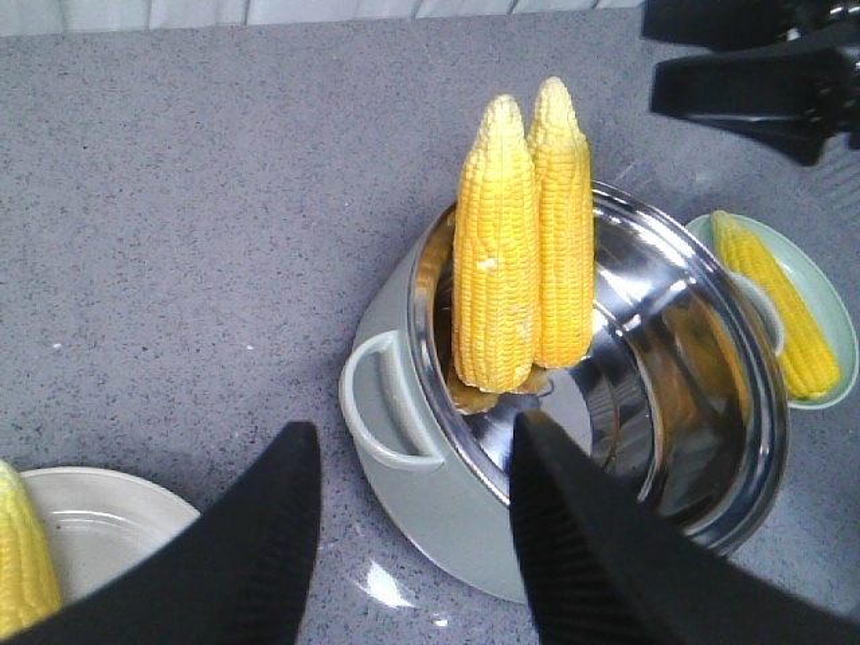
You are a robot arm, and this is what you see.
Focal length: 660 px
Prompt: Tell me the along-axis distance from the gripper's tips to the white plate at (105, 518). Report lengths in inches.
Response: The white plate at (105, 518): 7.4 inches.

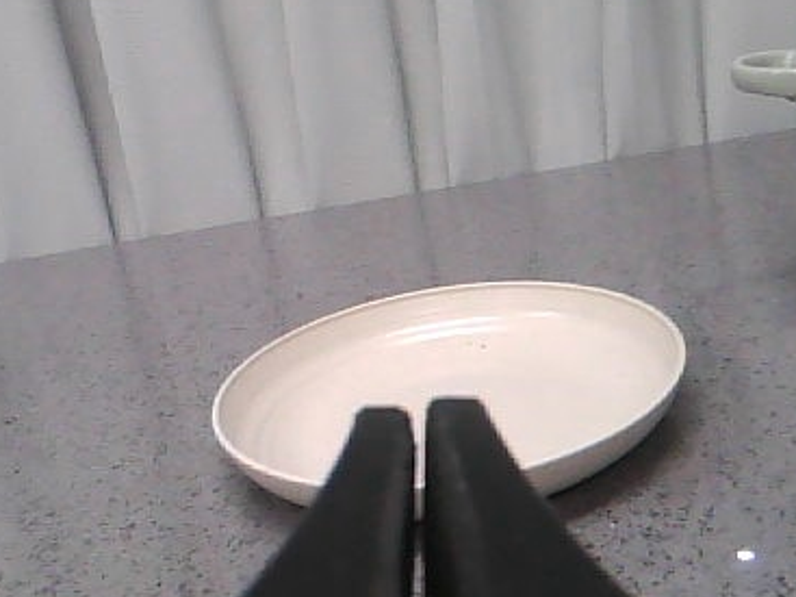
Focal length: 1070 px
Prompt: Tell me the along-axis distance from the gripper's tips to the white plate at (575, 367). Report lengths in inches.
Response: The white plate at (575, 367): 12.4 inches.

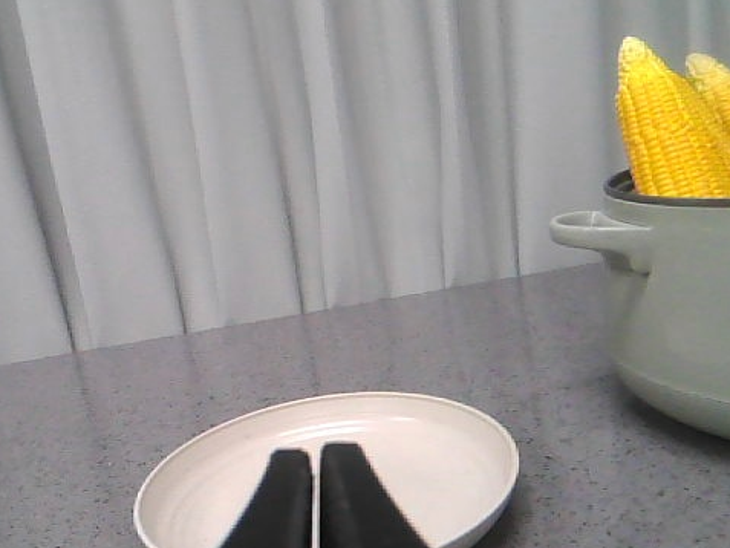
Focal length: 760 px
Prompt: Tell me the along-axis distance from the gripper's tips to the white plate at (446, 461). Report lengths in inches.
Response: The white plate at (446, 461): 10.1 inches.

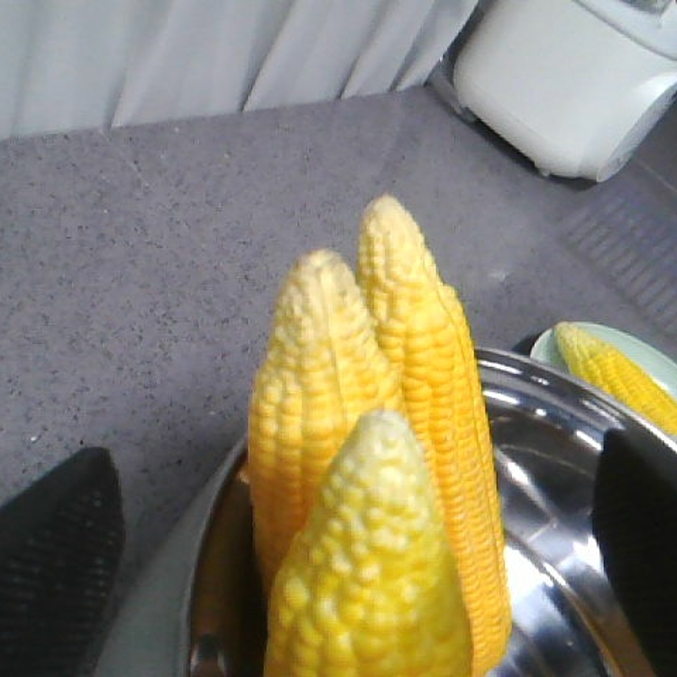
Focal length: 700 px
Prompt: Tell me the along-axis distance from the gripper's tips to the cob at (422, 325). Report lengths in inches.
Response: The cob at (422, 325): 3.3 inches.

